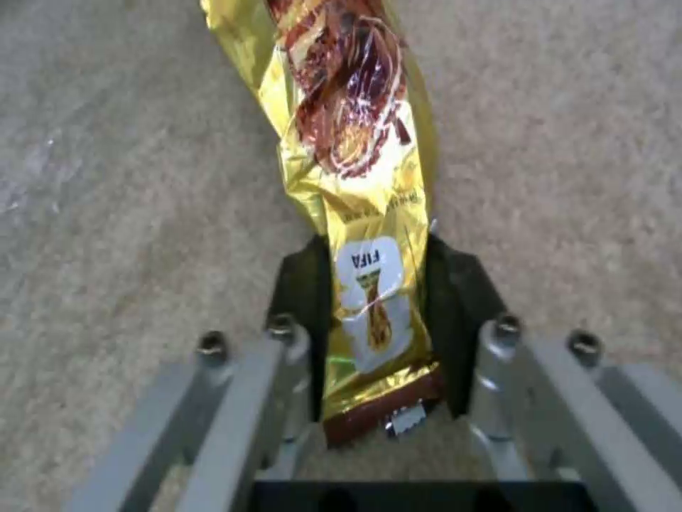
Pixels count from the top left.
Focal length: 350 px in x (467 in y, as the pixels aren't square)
how far away is the spot at x=531, y=141 from the camera in this shot
Round it. Write numbers in words.

Five inches

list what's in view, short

shiny wrapper, gripper, speckled surface

Give me the range from the camera to the spot at x=417, y=25. Round it. Write numbers in words.

Seven inches

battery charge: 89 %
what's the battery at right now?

89 %

Compare the depth of the spot at x=528, y=120 and the spot at x=327, y=50. Which is farther?

The spot at x=528, y=120

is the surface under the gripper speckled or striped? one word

Speckled

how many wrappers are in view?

just one

Tell me the distance from the camera to the gold-brown snack wrapper at x=354, y=178. Round it. Write numbers in words.

Four inches

